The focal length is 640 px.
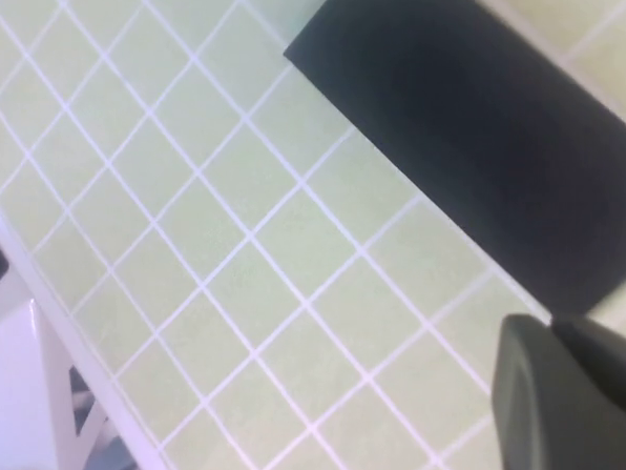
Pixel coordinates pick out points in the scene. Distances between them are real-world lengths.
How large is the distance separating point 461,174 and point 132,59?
0.697ft

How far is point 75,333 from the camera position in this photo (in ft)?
1.241

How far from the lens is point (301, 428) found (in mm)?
319

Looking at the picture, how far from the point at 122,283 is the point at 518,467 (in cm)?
30.0

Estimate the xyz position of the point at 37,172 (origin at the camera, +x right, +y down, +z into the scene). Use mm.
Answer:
(-172, -39, 399)

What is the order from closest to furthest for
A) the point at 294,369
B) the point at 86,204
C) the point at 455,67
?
the point at 455,67 → the point at 294,369 → the point at 86,204

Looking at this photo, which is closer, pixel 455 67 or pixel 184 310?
pixel 455 67

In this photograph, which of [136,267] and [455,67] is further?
[136,267]

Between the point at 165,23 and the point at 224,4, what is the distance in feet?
0.125

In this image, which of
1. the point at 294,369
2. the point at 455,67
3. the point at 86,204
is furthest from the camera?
the point at 86,204

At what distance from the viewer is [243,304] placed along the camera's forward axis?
1.104ft

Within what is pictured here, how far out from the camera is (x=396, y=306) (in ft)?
0.986

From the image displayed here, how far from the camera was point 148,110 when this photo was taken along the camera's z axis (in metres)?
0.369

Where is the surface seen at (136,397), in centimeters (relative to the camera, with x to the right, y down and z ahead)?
(-10.0, 9.2, 35.9)

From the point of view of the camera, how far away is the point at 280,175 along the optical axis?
0.331 metres

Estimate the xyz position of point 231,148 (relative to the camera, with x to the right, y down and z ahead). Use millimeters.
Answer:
(-44, -47, 346)

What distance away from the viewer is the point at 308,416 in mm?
318

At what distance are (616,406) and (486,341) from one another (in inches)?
8.08

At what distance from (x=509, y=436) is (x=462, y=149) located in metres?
0.171

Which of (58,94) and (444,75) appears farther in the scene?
(58,94)

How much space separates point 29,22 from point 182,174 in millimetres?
154

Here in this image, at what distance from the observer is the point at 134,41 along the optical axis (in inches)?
14.69

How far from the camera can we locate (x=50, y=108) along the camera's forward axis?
0.397 metres
